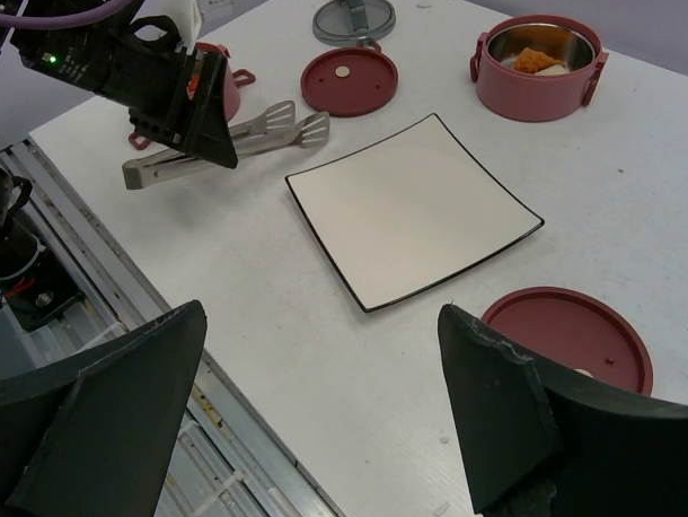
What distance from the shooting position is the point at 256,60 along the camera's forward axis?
74.3 centimetres

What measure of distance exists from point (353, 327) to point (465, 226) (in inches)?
6.57

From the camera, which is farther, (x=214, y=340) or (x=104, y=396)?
(x=214, y=340)

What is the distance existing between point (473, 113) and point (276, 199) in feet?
0.960

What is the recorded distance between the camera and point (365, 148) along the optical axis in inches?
22.30

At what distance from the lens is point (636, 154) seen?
53.3 cm

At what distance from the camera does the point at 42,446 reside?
6.7cm

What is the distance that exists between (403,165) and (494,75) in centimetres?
17.0

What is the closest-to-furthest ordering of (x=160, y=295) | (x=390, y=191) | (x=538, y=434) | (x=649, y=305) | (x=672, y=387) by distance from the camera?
(x=538, y=434) → (x=672, y=387) → (x=649, y=305) → (x=160, y=295) → (x=390, y=191)

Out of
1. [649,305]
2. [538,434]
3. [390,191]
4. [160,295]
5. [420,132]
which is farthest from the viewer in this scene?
[420,132]

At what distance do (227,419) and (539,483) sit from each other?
37.5 centimetres

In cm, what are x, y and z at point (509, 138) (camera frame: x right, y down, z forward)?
(21.3, -15.5, 57.1)

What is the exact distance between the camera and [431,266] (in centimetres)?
46.2

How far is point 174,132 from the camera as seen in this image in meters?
0.420

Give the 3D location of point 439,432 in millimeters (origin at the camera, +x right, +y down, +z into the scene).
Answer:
(82, 149, 376)

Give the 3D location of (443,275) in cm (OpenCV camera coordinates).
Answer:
(10.2, 1.8, 45.3)

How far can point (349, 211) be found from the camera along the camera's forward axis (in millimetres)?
514

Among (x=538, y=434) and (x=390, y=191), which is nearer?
(x=538, y=434)

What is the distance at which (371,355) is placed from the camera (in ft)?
1.388

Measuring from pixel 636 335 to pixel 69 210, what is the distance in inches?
26.74

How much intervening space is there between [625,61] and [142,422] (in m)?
0.770

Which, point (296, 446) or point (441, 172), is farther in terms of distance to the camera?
point (441, 172)

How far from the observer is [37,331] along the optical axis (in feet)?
1.576
